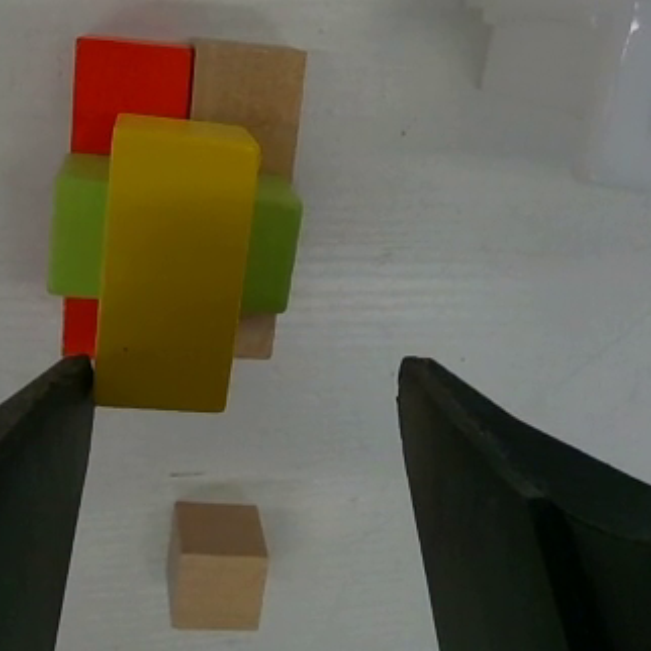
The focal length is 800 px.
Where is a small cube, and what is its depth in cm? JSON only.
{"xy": [219, 565], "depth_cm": 21.4}
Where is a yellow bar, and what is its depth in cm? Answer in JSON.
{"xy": [178, 261], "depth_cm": 13.8}
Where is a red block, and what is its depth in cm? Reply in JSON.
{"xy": [130, 91], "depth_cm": 17.3}
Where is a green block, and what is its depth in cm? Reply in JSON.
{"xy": [277, 251], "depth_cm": 16.6}
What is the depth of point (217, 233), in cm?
13.7
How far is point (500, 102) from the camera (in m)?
0.21
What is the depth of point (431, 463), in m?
0.12
